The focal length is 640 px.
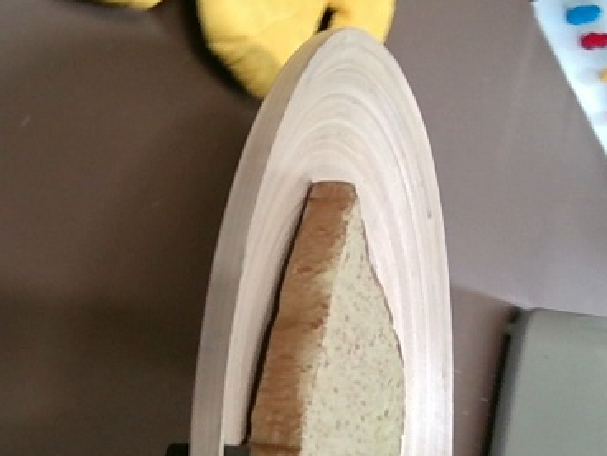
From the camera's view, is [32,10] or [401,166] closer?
[32,10]

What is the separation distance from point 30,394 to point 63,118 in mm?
101

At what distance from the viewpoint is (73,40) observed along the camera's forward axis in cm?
23.1

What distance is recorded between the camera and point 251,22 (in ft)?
0.90

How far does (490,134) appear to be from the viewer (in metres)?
0.60

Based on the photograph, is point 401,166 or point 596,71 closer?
point 401,166

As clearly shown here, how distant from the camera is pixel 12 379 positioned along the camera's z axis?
21.5 centimetres

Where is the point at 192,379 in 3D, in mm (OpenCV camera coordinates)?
(-52, 71, 293)

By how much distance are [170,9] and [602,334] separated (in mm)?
536

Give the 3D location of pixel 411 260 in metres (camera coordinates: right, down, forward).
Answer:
(0.052, 0.016, 0.318)

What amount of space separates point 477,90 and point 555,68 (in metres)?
0.25

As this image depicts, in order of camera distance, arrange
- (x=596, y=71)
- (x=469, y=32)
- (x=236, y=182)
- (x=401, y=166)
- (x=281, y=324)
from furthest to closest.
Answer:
(x=596, y=71) > (x=469, y=32) > (x=401, y=166) > (x=281, y=324) > (x=236, y=182)

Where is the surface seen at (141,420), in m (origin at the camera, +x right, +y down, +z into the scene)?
(-0.070, 0.083, 0.266)

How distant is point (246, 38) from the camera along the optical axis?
27.4 cm

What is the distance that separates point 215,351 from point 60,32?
0.477ft

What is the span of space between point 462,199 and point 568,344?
0.20 meters

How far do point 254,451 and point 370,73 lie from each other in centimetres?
15.4

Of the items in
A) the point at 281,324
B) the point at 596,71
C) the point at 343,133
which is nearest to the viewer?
the point at 281,324

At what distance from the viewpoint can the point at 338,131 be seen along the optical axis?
25.3 centimetres

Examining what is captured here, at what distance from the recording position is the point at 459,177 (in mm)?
546

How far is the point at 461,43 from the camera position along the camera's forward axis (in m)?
0.53

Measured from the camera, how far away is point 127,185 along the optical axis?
255 mm

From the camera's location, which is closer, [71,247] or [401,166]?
[71,247]
